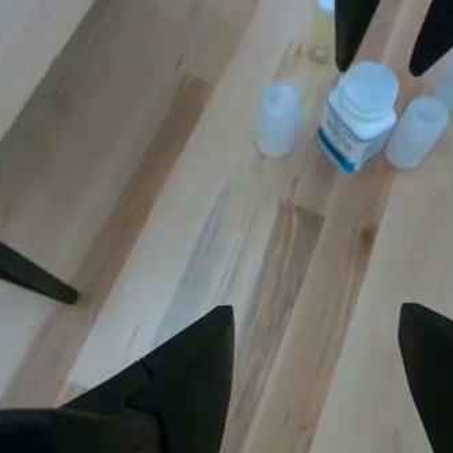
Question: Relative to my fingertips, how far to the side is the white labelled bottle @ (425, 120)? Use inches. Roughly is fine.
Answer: Just about 4 in right.

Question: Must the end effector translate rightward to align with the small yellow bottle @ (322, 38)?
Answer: yes

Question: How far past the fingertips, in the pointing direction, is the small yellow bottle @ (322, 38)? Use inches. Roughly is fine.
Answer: Roughly 14 in.

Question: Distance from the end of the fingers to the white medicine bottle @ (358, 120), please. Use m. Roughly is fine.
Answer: The white medicine bottle @ (358, 120) is 0.24 m away.

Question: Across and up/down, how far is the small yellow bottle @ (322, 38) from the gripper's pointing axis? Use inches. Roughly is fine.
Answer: To line the gripper up with the small yellow bottle @ (322, 38) in its own frame, it should move 1 in right and 4 in up.

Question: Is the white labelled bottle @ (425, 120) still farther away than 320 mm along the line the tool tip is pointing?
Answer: no

